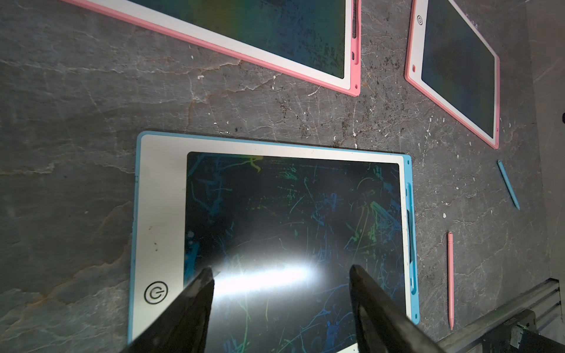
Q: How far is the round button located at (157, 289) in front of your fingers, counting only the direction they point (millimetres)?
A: 18
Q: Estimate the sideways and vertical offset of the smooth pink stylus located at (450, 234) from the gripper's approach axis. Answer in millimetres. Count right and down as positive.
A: (238, 112)
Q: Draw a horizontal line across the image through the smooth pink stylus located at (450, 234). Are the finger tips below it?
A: yes
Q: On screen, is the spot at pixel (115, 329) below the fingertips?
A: yes
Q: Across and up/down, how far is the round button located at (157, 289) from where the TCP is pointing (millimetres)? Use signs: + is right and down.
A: (-79, 33)
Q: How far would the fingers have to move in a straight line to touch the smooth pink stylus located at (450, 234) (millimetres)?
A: 301
